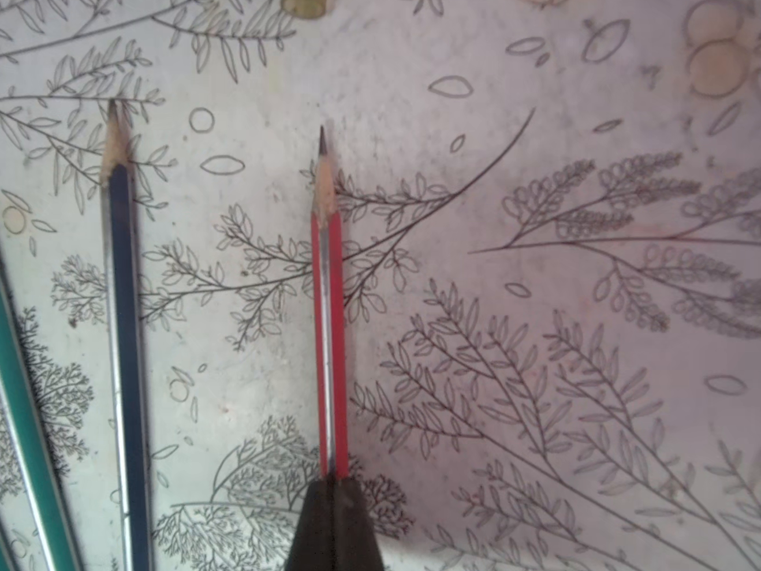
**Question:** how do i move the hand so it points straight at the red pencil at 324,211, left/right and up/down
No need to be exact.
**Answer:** Just 0 centimeters left and 6 centimeters up.

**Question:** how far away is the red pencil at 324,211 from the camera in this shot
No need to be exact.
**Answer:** Estimated at 9 centimeters.

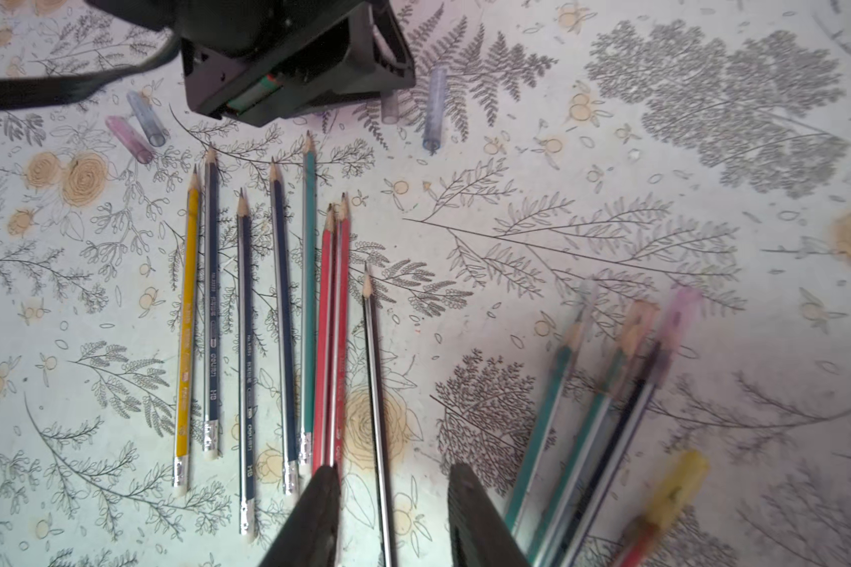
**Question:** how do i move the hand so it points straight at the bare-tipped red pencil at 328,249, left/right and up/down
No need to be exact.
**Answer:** Just 4 centimeters left and 2 centimeters up.

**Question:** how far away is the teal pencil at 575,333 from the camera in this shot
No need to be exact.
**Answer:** Estimated at 16 centimeters.

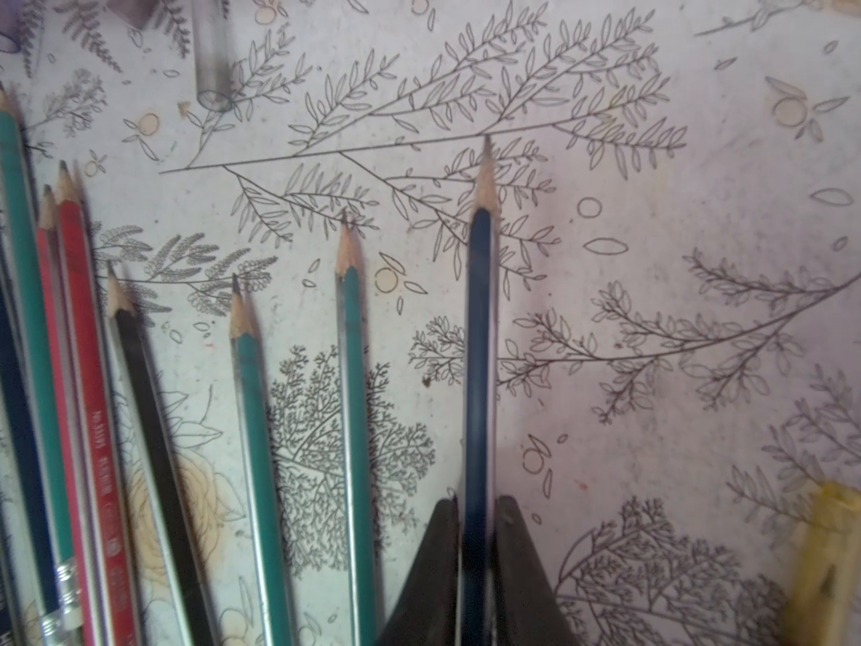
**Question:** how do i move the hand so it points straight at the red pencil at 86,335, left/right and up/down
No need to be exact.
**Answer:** Just 13 centimeters left and 3 centimeters up.

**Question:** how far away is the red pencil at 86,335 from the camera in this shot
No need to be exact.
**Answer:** Estimated at 12 centimeters.

